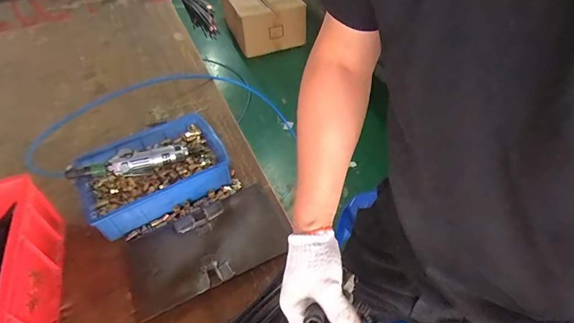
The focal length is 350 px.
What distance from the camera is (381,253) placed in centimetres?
59.7

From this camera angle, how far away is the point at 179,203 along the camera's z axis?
74.8cm

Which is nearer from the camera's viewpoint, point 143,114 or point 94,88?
point 143,114

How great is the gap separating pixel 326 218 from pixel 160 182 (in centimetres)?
47.7

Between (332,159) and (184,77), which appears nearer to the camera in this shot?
(332,159)

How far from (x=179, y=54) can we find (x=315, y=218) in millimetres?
1038

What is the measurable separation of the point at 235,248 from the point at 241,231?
0.04 metres

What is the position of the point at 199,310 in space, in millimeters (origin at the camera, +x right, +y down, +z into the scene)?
(-151, 255, 605)

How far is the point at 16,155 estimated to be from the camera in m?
1.04

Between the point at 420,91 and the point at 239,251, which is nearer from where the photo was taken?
the point at 420,91

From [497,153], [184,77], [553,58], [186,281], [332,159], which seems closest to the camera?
[553,58]

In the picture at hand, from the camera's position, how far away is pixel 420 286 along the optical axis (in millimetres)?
513

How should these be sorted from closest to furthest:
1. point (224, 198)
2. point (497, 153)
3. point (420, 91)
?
point (497, 153) → point (420, 91) → point (224, 198)

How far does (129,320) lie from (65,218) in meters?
0.32

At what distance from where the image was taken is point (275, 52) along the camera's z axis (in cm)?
260.5

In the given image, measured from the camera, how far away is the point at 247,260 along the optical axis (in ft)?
2.15

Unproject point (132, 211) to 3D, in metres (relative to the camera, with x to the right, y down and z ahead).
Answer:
(-0.302, 0.098, 0.696)

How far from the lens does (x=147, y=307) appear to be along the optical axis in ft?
2.00

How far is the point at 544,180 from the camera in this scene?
24.1 cm

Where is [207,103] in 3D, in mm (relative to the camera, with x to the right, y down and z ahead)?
(-233, -169, 1045)

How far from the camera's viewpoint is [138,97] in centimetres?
102.0

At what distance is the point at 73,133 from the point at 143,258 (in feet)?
1.44

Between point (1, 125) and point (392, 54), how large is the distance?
3.549 ft
